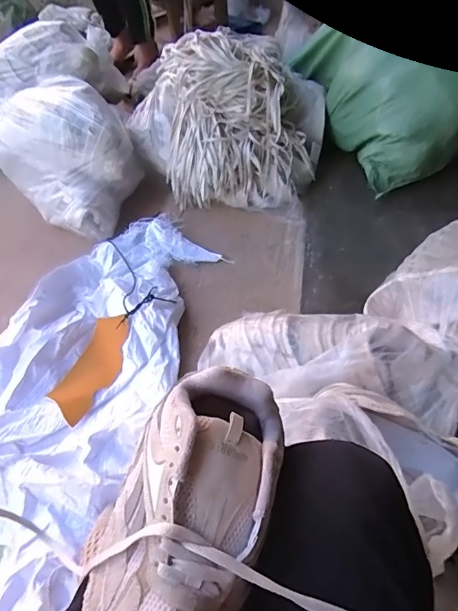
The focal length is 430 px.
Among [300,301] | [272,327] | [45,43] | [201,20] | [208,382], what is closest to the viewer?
[208,382]

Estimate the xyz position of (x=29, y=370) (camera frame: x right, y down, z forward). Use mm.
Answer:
(-415, 135, 888)

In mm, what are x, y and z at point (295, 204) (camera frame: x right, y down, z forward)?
(177, -271, 1137)

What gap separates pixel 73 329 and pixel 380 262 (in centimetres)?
72.1

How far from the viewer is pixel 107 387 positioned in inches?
33.54

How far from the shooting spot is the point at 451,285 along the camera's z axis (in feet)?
2.357

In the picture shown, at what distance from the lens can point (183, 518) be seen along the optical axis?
291mm

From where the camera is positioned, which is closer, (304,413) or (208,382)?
(208,382)

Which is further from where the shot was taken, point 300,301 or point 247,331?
point 300,301

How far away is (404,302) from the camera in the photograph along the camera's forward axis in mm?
808

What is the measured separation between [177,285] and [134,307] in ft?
0.470

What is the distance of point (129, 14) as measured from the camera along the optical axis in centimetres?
160.0

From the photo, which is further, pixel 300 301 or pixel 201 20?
pixel 201 20

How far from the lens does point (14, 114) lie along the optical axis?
118.9 cm

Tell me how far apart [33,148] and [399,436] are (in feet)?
3.778

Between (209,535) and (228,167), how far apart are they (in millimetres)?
958

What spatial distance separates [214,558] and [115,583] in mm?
75

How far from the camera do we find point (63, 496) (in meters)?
0.724

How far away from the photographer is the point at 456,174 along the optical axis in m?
1.159

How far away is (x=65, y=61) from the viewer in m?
1.355

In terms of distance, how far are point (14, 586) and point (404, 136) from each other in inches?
47.36

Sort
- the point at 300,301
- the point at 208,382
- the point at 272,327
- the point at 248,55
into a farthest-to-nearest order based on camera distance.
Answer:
1. the point at 248,55
2. the point at 300,301
3. the point at 272,327
4. the point at 208,382

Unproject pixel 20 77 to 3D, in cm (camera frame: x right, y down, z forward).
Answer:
(-66.0, -72.1, 134.7)
